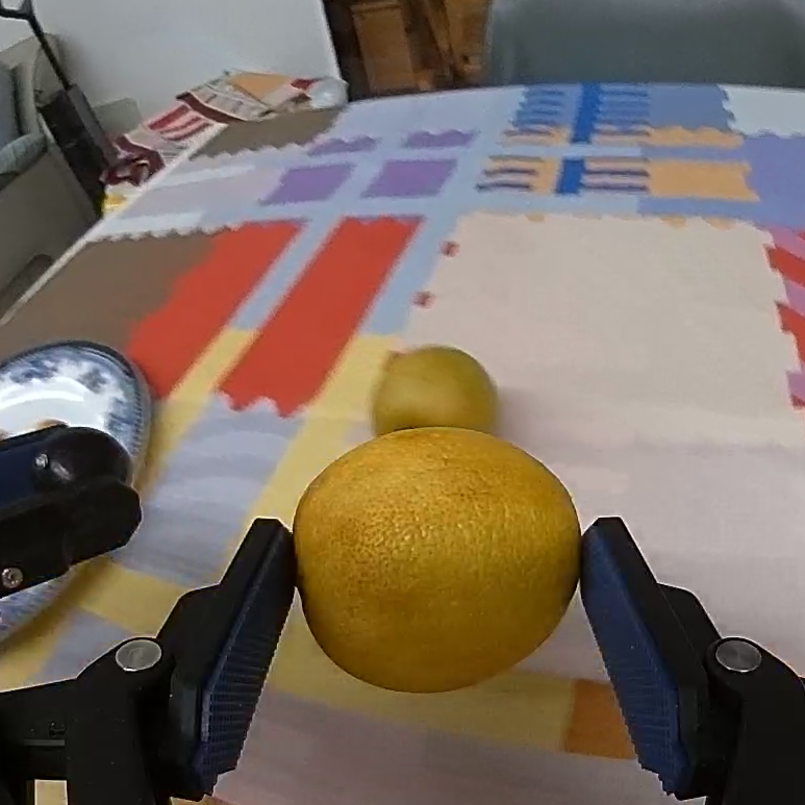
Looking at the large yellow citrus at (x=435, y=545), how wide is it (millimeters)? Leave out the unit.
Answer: 49
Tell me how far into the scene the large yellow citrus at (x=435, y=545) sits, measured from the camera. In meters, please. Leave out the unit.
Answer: 0.097
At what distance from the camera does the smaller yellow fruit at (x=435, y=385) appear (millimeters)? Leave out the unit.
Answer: 223
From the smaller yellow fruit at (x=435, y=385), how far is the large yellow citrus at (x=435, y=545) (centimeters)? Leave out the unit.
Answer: 12.8
